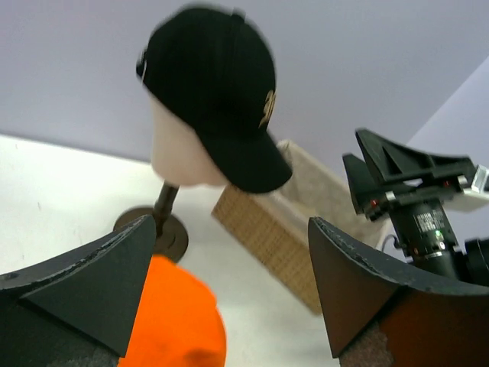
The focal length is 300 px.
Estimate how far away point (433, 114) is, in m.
0.90
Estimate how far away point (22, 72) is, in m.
0.59
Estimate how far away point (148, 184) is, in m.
0.74
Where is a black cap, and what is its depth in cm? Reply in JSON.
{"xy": [206, 64], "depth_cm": 33.2}
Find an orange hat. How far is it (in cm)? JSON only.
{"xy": [179, 332], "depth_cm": 27.5}
